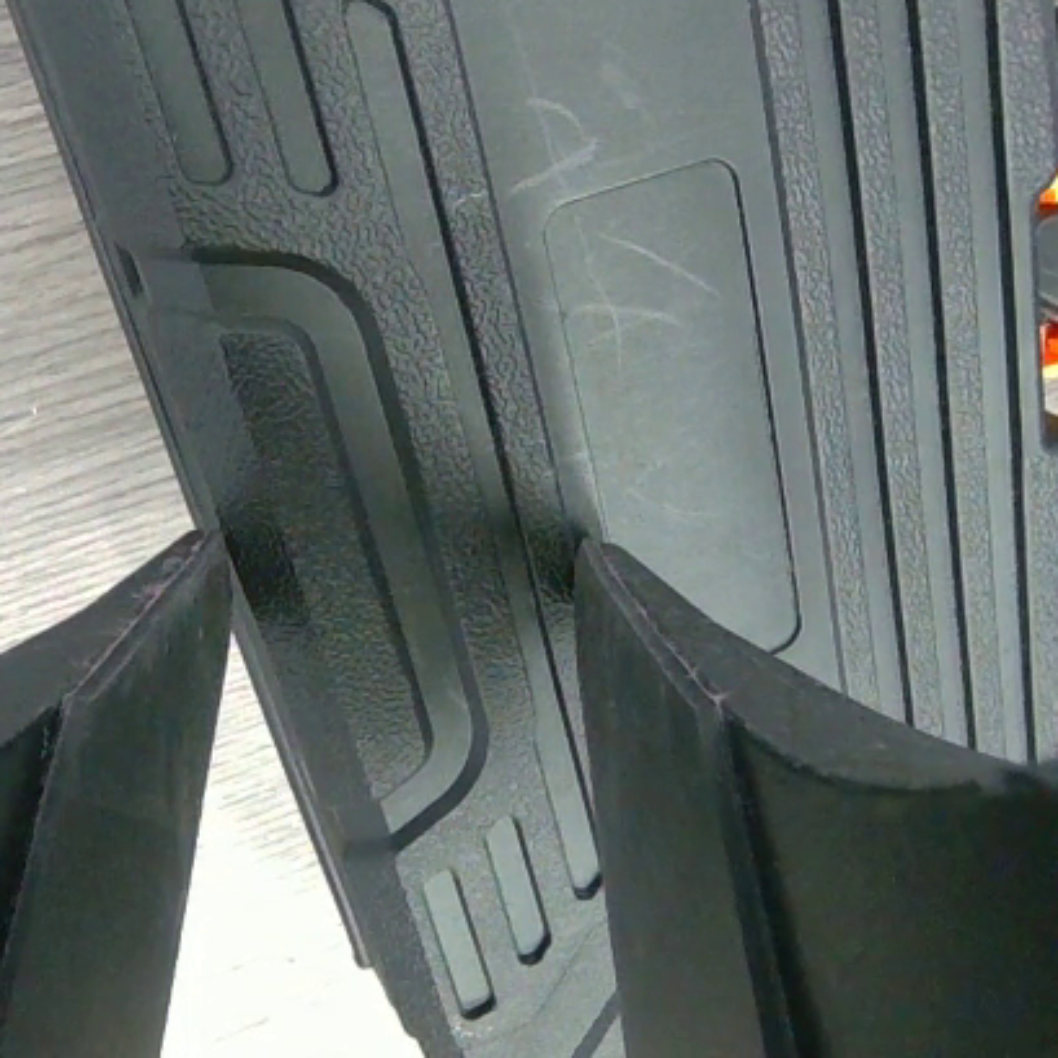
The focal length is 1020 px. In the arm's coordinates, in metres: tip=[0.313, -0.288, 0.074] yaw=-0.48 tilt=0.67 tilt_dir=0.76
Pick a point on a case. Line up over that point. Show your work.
Case: at (616, 73)
Where the gripper would land: (394, 557)
Error right in the image: about 0.027 m
Error up in the image: about 0.068 m
Image right, in the arm's axes = (cos(yaw), sin(yaw)) = (cos(-0.48), sin(-0.48)) = (0.887, -0.462)
Image up, in the arm's axes = (-sin(yaw), cos(yaw)) = (0.462, 0.887)
Move = error right * image right + error up * image up = 0.027 * (0.887, -0.462) + 0.068 * (0.462, 0.887) = (0.055, 0.048) m
New position = tip + move = (0.313, -0.288) + (0.055, 0.048) = (0.368, -0.240) m
Length of the move = sqrt(0.055^2 + 0.048^2) = 0.073 m
Lined up before moving (within 0.02 m)? 0.073 >= 0.02, so no
